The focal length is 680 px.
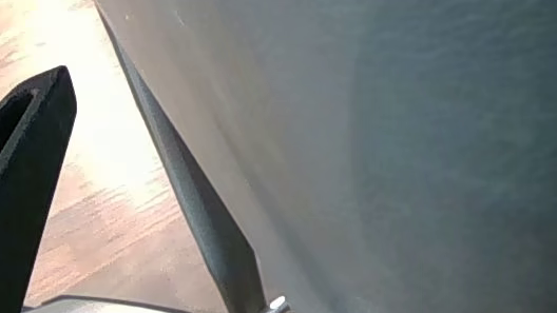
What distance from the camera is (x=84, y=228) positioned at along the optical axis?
3.185 ft

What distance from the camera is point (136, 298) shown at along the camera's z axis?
0.887m

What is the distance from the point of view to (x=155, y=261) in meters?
0.907

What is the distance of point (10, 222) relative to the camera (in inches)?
3.69

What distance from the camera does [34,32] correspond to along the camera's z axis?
126.7cm

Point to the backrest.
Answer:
(447, 71)
